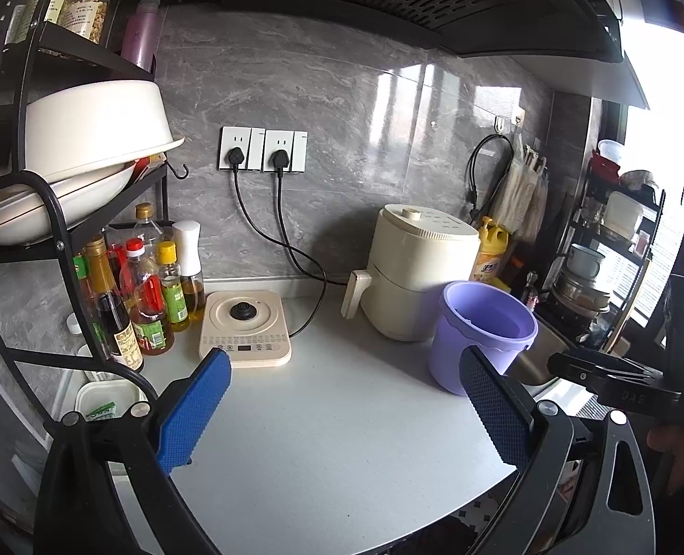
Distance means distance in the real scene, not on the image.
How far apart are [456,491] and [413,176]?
0.67 metres

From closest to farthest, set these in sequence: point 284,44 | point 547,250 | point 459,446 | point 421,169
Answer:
1. point 459,446
2. point 284,44
3. point 421,169
4. point 547,250

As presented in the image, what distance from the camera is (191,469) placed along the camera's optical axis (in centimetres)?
28.8

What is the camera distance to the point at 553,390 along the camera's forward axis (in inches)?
19.77

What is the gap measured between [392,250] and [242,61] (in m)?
0.48

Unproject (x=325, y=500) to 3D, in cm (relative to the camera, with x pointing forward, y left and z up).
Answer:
(29.3, 2.1, -29.2)

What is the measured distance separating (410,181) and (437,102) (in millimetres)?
223

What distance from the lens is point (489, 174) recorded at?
75.0 cm

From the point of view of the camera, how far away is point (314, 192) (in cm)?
61.1

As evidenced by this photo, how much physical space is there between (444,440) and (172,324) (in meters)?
0.55

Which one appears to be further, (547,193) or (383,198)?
(547,193)

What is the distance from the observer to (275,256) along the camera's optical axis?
65.4cm

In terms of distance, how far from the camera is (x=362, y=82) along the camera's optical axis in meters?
0.52

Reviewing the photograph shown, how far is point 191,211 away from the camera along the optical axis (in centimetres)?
52.9

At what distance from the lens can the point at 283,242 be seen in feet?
2.11

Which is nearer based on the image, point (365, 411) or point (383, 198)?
point (365, 411)

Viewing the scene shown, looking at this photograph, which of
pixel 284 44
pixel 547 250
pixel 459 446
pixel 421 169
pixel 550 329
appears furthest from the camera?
pixel 547 250

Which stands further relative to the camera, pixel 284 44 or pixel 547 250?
pixel 547 250

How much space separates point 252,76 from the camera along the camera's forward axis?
43.9 cm

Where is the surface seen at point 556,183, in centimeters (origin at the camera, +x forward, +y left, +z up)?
(76.2, -75.3, 32.5)

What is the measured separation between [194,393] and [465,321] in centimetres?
41.5

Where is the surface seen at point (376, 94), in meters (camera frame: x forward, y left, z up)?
(0.539, -0.075, 0.402)

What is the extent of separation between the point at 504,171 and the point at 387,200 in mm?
425
